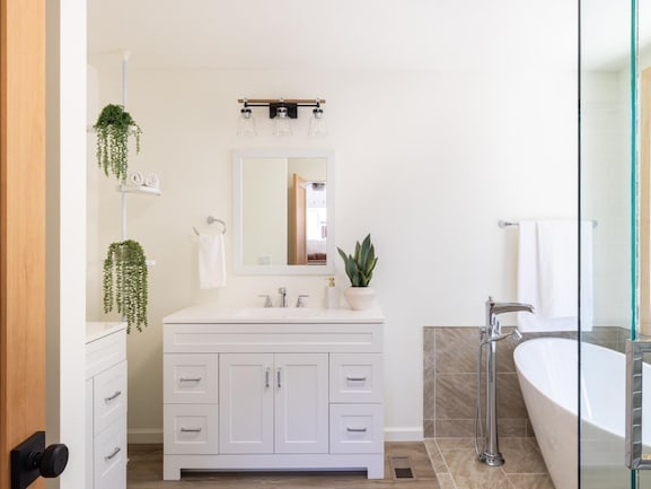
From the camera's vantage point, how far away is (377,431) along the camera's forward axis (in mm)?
2408

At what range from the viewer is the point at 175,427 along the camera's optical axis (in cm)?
244

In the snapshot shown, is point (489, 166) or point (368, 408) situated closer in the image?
point (368, 408)

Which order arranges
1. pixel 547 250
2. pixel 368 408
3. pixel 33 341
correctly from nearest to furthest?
pixel 33 341
pixel 368 408
pixel 547 250

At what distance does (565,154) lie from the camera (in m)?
2.94

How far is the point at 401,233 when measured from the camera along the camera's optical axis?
296 centimetres

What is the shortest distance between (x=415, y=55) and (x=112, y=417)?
2.70 metres

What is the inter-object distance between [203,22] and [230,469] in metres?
2.52

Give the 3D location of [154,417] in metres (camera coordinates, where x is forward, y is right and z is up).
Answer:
(2.94, -1.17, -1.18)

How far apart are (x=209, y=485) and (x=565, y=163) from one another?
307 centimetres

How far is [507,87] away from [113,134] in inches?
101

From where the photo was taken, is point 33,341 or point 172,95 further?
point 172,95

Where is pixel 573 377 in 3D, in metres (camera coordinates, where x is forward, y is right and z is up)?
(2.64, 1.56, -0.84)

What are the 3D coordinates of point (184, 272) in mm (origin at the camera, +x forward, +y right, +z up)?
(2977, -978, -196)

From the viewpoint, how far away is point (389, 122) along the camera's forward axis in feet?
9.71

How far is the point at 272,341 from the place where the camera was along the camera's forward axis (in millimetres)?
2445

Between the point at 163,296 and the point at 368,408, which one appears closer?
the point at 368,408

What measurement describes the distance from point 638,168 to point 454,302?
2.32 meters

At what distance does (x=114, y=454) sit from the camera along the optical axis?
6.96ft

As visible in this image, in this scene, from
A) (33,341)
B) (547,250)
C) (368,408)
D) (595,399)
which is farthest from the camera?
(547,250)

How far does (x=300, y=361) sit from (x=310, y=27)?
1895 millimetres

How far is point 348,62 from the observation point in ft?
9.34

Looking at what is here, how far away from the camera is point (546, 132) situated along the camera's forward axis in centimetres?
295
